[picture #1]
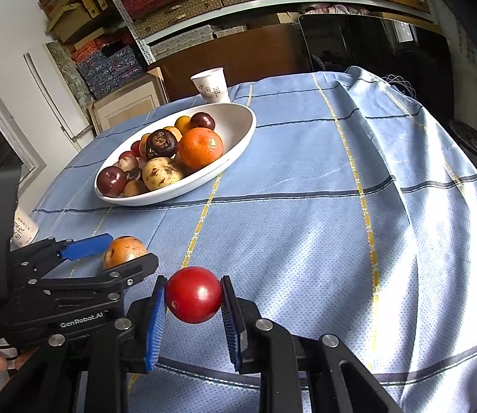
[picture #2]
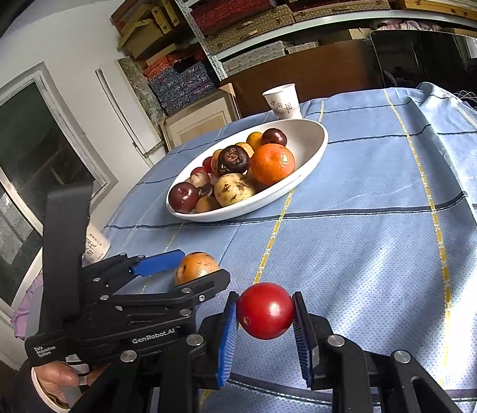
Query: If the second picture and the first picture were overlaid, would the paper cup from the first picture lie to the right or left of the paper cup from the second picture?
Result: left
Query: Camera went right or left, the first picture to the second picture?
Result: left
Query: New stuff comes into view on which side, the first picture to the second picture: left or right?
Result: left
